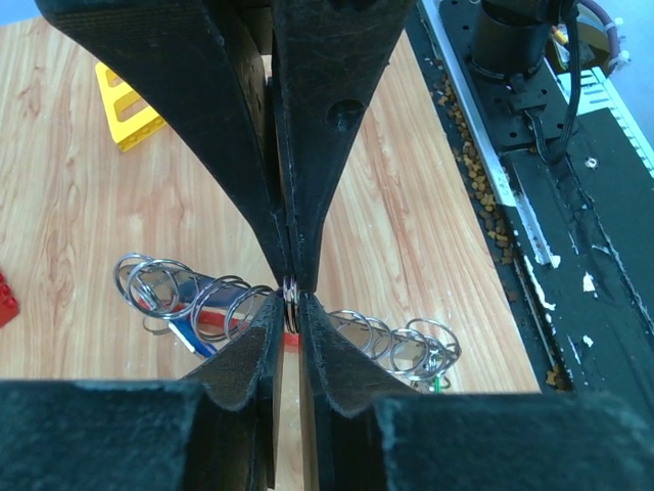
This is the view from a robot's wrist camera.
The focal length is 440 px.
[request] From this vantage point, how far off is the spot at pixel (246, 371)?
A) 8.2cm B) 5.1cm C) 3.1cm D) 1.9cm
[reply] A
[request] From this vantage point, how far off is the spot at pixel (483, 227)?
A) 20.3cm B) 38.4cm
[reply] B
[request] From this vantage point, how far off is the spot at pixel (114, 118)?
A) 28.1cm B) 43.8cm
[reply] B
[request] From this vantage point, how far off is the spot at pixel (612, 164)?
A) 18.9cm B) 148.1cm C) 74.6cm D) 37.6cm
[reply] D
[request] From this vantage point, how far off is the spot at pixel (485, 112)?
A) 40.9cm B) 11.4cm C) 21.6cm
[reply] A
[request] From this vantage point, how far off is the spot at pixel (489, 28)?
A) 84.6cm B) 38.7cm C) 17.7cm
[reply] B
